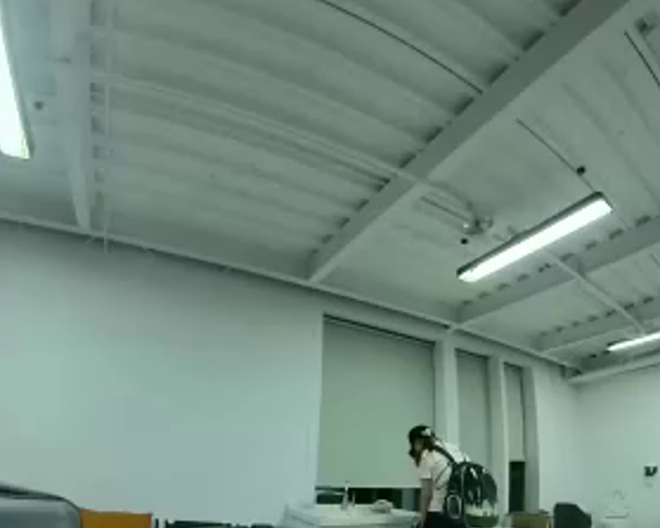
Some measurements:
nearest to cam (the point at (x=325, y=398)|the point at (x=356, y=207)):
the point at (x=356, y=207)
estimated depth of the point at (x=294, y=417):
2.62 m
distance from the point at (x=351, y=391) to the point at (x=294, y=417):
0.70 m
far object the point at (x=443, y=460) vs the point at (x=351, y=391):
the point at (x=351, y=391)
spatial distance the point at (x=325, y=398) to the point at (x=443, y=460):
1.20 m
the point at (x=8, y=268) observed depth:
2.02 m
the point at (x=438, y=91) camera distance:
1.78 m
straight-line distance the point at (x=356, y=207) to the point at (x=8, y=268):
2.61 m
